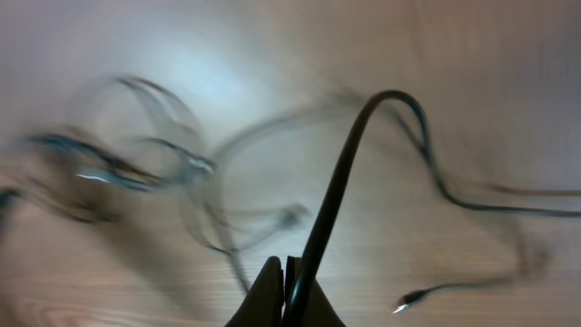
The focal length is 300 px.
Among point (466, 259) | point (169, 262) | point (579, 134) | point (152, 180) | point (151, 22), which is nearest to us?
point (579, 134)

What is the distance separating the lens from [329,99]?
8.52 inches

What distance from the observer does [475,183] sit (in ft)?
0.65

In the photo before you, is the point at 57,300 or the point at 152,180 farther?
the point at 57,300

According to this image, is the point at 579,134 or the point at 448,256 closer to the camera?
the point at 579,134

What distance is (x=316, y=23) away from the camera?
199 millimetres

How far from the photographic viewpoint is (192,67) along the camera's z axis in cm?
25.3

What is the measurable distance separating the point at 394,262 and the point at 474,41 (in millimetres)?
175

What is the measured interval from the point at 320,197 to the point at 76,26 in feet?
0.95

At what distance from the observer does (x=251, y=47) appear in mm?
224

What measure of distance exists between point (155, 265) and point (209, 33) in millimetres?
326

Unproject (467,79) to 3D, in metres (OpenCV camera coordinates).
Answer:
(0.109, -0.050, 0.177)

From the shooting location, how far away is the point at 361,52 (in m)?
0.19

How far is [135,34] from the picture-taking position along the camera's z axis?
0.26 meters

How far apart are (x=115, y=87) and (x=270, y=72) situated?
0.590ft

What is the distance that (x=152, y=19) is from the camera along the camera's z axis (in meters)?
0.25

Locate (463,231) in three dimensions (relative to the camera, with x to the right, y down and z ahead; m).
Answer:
(0.129, 0.050, 0.215)

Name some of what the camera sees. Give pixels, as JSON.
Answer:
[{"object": "held cable", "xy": [345, 182]}]
